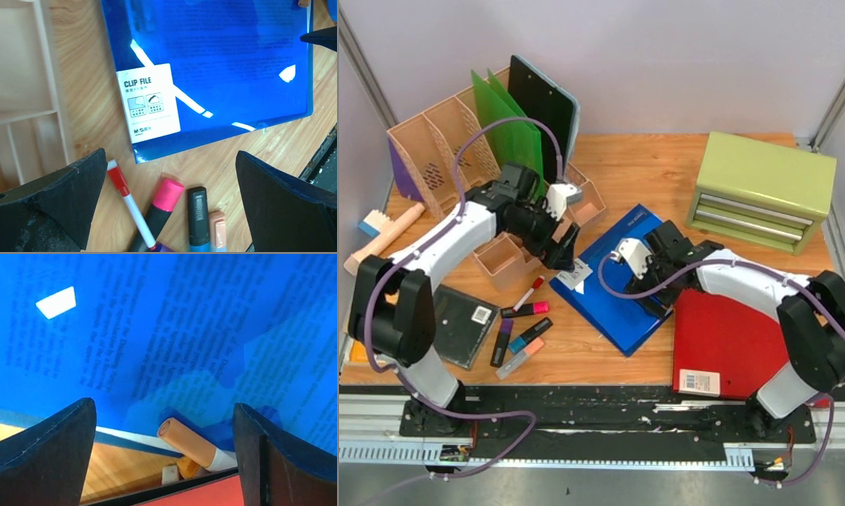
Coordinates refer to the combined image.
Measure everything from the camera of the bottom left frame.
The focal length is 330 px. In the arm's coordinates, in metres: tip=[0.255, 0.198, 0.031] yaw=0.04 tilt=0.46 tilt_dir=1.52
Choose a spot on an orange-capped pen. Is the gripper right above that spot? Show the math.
Orange-capped pen: pixel (195, 444)
Where the gripper would land: (162, 390)
Offset right in the picture ≈ 0.015 m
Offset up in the picture ≈ -0.026 m
Picture right, in the arm's axes = (cos(yaw), sin(yaw)) = (cos(0.04), sin(0.04)) = (0.999, 0.040)
Picture up, in the arm's axes = (-sin(yaw), cos(yaw)) = (-0.040, 0.999)
Move = offset right × picture right + offset up × picture up = 0.015 × (0.999, 0.040) + (-0.026) × (-0.040, 0.999) = (0.016, -0.025) m
New position = tip + move = (0.255, 0.198) + (0.016, -0.025) = (0.271, 0.173) m
Distance to move = √(0.016² + (-0.025)²) = 0.030 m
Lined up (within 0.02 m)? 0.030 ≥ 0.02, so no
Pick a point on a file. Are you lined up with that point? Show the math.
File: pixel (199, 284)
Where the gripper would land: (162, 390)
Offset right in the picture ≈ 0.017 m
Offset up in the picture ≈ 0.051 m
Picture right, in the arm's axes = (cos(yaw), sin(yaw)) = (cos(0.04), sin(0.04)) = (0.999, 0.040)
Picture up, in the arm's axes = (-sin(yaw), cos(yaw)) = (-0.040, 0.999)
Move = offset right × picture right + offset up × picture up = 0.017 × (0.999, 0.040) + 0.051 × (-0.040, 0.999) = (0.015, 0.052) m
New position = tip + move = (0.255, 0.198) + (0.015, 0.052) = (0.270, 0.250) m
Distance to move = √(0.015² + 0.052²) = 0.054 m
Lined up (within 0.02 m)? 0.054 ≥ 0.02, so no
